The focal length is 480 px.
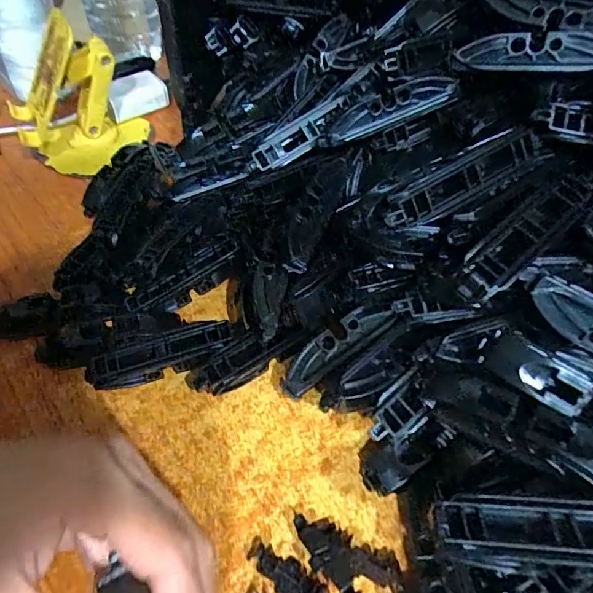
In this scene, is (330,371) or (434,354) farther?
(330,371)

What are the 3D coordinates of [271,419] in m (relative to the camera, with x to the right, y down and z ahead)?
(-0.014, 0.062, 0.250)

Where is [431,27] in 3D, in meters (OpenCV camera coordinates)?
(0.075, -0.151, 0.262)

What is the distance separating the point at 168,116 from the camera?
0.409 m

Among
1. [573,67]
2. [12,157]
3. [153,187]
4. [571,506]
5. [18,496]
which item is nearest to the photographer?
[18,496]

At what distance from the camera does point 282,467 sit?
23.6 centimetres

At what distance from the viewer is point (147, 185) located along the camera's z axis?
305 millimetres

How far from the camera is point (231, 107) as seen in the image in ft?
1.027

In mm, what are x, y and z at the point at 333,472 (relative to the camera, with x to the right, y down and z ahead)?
(16, 82, 237)

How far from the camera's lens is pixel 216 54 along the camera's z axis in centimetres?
33.1

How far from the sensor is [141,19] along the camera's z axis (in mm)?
433

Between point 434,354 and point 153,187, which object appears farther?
point 153,187

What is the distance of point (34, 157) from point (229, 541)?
32.8 centimetres

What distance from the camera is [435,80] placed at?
0.842ft

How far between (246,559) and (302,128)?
0.223m

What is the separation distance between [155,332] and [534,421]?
7.05 inches

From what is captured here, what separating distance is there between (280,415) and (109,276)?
128 millimetres

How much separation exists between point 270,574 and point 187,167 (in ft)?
0.729

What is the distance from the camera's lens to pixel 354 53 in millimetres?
320

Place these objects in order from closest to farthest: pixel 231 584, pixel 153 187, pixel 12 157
pixel 231 584
pixel 153 187
pixel 12 157

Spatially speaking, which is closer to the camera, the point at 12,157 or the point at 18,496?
the point at 18,496

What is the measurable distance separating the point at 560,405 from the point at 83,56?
0.364 metres

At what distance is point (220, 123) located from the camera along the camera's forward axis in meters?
0.307
